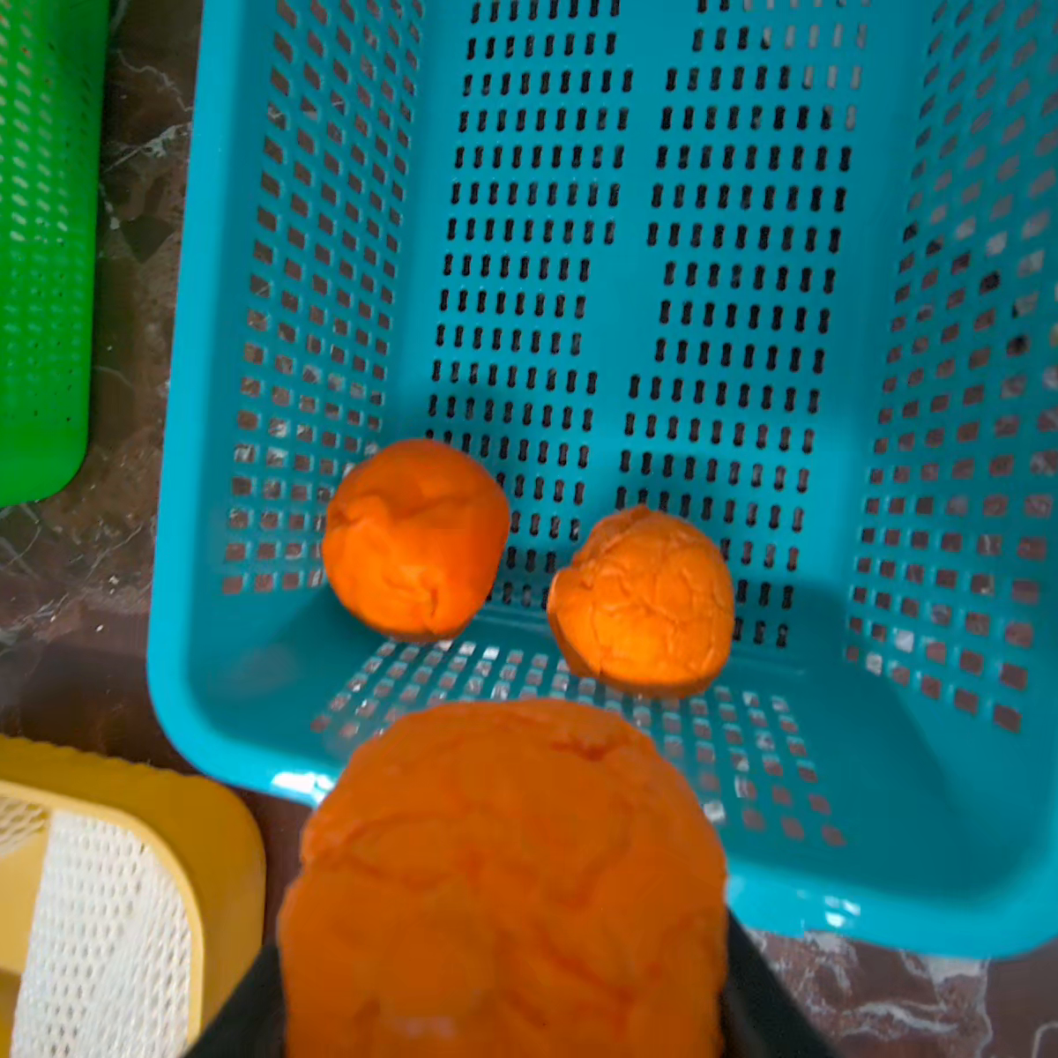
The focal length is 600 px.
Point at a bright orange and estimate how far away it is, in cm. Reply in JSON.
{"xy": [507, 916], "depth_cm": 6.2}
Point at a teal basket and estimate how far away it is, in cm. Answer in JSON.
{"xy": [778, 270], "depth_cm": 24.7}
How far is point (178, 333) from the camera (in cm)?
18.7
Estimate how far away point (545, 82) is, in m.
0.266
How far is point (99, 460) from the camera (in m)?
0.318
